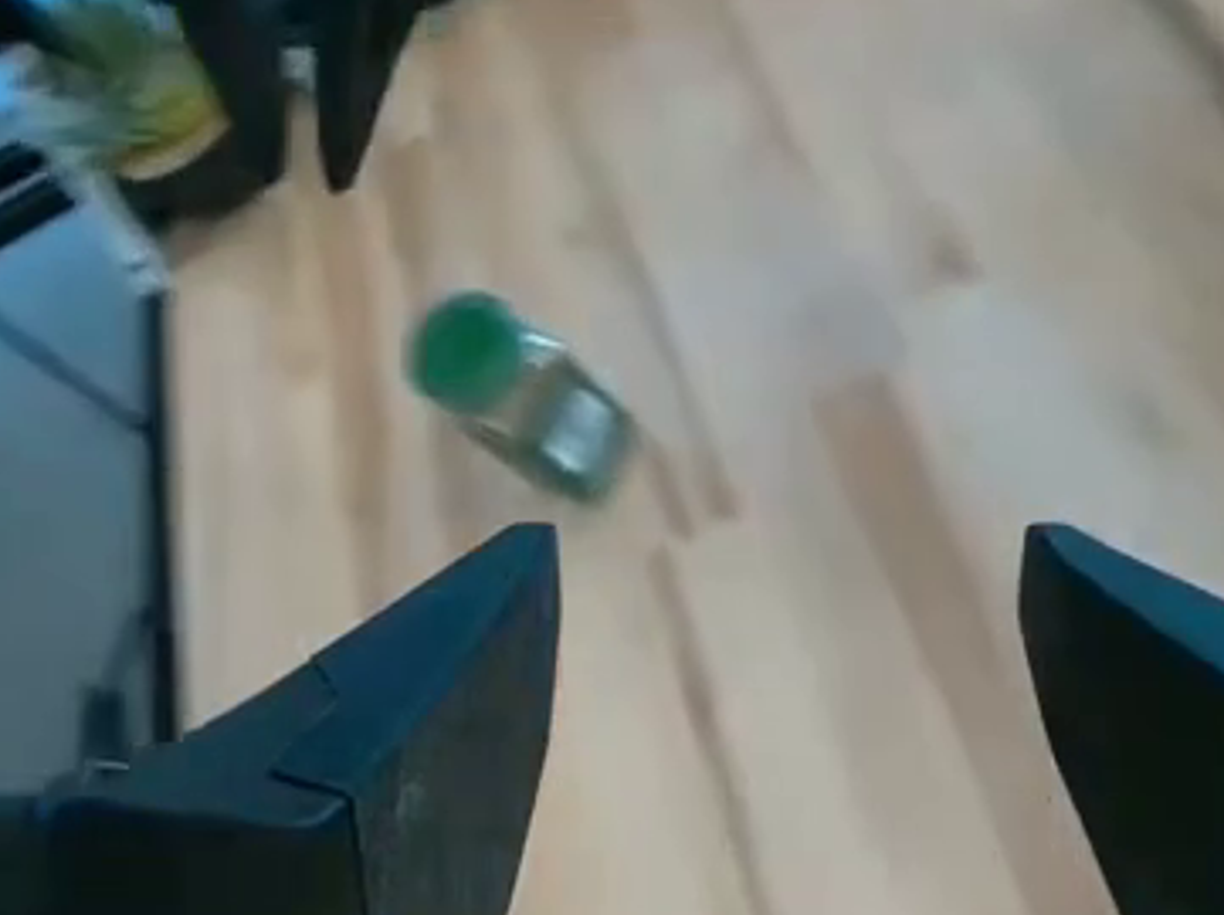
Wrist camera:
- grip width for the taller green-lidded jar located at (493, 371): 0.05 m
